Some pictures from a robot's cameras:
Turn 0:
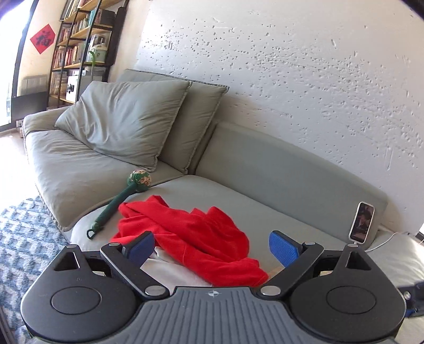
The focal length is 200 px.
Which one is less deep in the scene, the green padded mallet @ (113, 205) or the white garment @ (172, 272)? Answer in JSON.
{"estimate": "white garment"}

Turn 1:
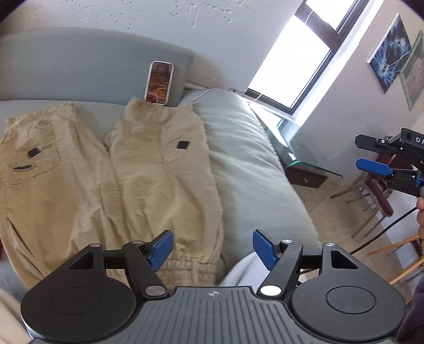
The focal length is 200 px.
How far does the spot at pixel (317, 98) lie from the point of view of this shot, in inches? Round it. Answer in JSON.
{"estimate_in": 42}

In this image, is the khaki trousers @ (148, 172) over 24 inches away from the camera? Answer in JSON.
{"estimate": false}

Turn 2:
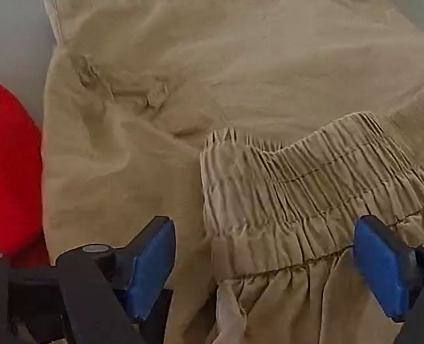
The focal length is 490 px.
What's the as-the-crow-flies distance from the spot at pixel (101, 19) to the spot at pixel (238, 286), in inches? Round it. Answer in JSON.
{"estimate_in": 9}

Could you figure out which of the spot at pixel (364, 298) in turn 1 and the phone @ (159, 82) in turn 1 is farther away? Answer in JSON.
{"estimate": "phone @ (159, 82) in turn 1"}

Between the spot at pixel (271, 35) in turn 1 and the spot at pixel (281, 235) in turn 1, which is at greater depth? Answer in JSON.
{"estimate": "spot at pixel (271, 35) in turn 1"}

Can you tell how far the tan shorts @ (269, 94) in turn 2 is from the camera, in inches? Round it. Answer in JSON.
{"estimate_in": 11}

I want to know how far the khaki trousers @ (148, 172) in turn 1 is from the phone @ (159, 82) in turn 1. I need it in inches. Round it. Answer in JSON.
{"estimate_in": 16}

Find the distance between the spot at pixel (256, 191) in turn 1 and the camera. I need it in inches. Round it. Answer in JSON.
{"estimate_in": 17}

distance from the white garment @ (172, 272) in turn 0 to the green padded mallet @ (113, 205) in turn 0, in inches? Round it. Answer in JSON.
{"estimate_in": 12}

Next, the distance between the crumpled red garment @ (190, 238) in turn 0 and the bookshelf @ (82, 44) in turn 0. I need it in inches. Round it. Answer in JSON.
{"estimate_in": 82}

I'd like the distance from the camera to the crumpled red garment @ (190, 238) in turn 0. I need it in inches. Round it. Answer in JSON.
{"estimate_in": 14}

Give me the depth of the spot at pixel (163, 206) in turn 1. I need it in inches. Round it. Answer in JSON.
{"estimate_in": 14}

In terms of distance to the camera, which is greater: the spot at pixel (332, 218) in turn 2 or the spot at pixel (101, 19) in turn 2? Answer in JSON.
{"estimate": "spot at pixel (101, 19) in turn 2"}

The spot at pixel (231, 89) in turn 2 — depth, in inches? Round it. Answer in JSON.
{"estimate_in": 11}

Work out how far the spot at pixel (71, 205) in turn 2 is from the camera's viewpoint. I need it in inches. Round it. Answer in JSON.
{"estimate_in": 8}

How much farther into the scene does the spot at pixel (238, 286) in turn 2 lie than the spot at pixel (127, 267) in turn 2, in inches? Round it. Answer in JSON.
{"estimate_in": 3}

